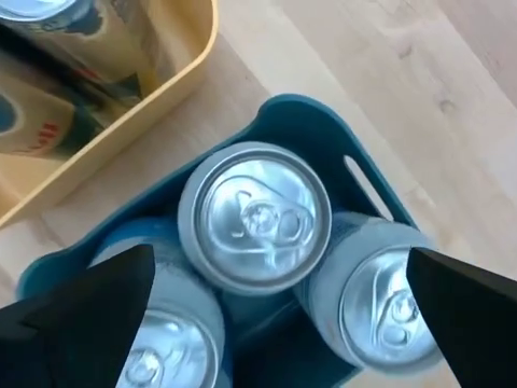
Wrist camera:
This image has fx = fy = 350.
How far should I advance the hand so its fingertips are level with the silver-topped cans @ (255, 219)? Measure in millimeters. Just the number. 27
